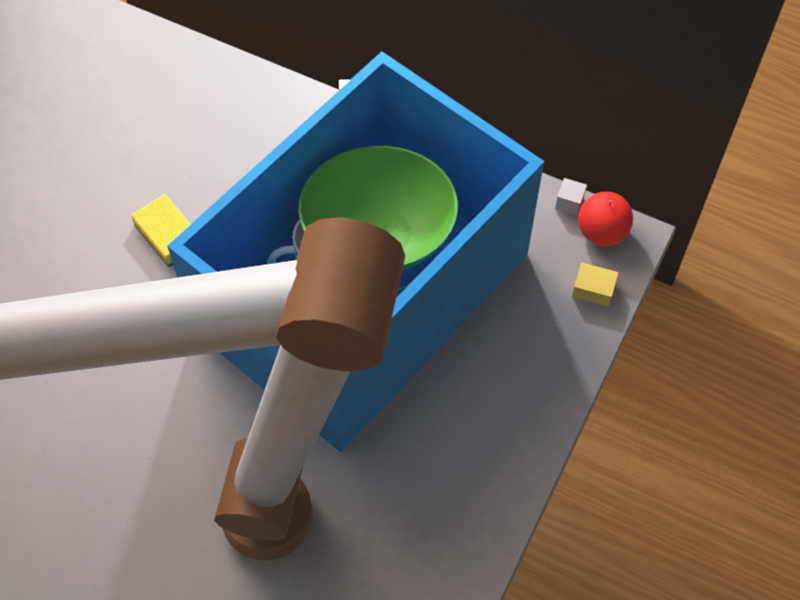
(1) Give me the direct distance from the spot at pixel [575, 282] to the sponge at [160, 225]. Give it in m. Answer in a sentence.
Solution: The real-world distance between the spot at pixel [575, 282] and the sponge at [160, 225] is approximately 0.56 meters.
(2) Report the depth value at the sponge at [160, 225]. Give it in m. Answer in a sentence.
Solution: The sponge at [160, 225] sits 1.69 meters from the camera.
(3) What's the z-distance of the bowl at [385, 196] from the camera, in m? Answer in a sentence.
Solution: Seen from the camera, the bowl at [385, 196] lies at a depth of 1.62 meters.
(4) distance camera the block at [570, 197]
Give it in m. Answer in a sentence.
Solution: Measured from the camera, the block at [570, 197] is 1.71 meters away.
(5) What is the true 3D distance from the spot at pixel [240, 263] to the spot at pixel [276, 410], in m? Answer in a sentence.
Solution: The distance from the spot at pixel [240, 263] to the spot at pixel [276, 410] is 0.48 meters.
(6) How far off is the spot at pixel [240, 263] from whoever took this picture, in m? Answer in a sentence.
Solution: The distance between the lens and the spot at pixel [240, 263] is 1.60 meters.
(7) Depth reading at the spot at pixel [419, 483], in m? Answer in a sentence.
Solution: The spot at pixel [419, 483] has a depth from the camera of 1.54 meters.
